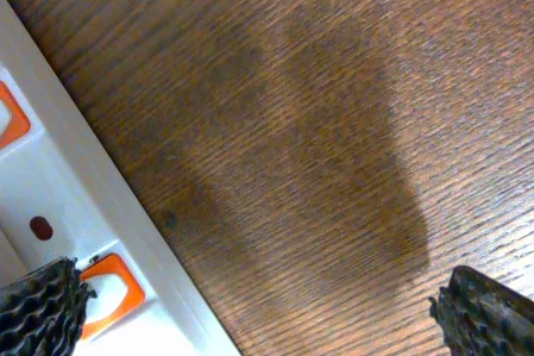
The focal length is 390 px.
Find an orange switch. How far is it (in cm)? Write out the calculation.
Position in the image: (108, 276)
Edges: (84, 272), (116, 320)
Size in the image = sqrt((116 - 84)^2 + (320 - 272)^2) = 58 px
Actual size: about 1.6 cm
Distance from the camera = focal length * actual size / size in the image = 390 * 1.6 / 58 = 10.8 cm
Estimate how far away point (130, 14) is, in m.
0.114
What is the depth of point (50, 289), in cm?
8.2
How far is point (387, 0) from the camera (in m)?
0.099
